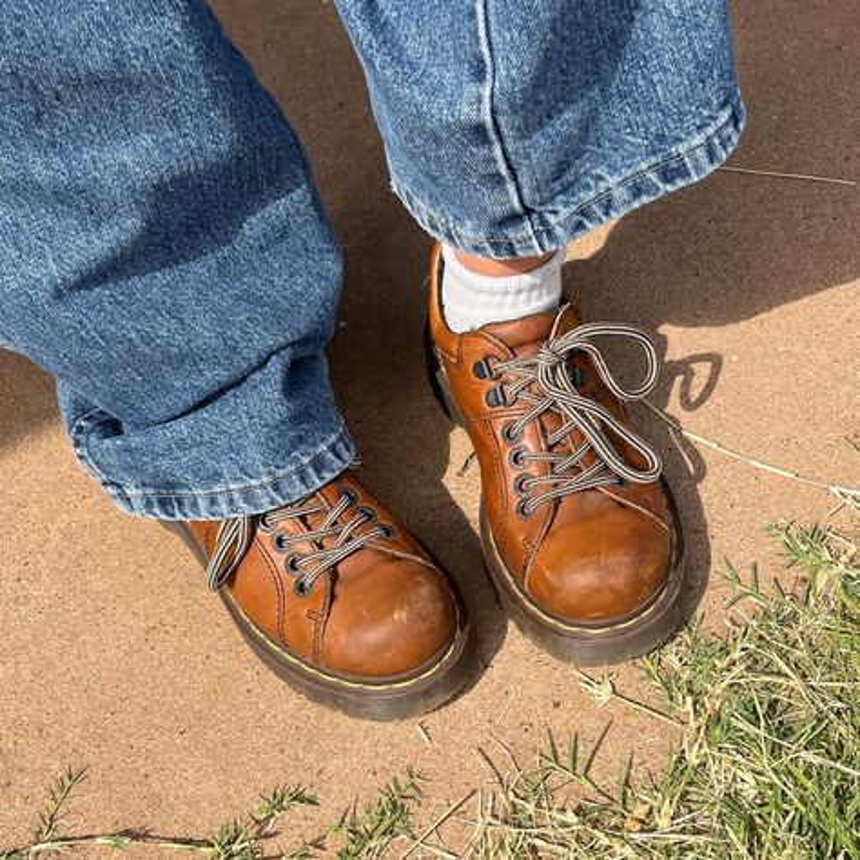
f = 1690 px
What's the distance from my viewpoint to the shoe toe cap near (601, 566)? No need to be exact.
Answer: 0.99m
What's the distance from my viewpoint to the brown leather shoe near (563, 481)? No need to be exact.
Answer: 1.02m
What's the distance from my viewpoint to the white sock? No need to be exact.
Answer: 1.04m
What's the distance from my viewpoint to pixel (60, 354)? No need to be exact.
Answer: 0.96m
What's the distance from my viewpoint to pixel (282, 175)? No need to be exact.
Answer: 0.97m
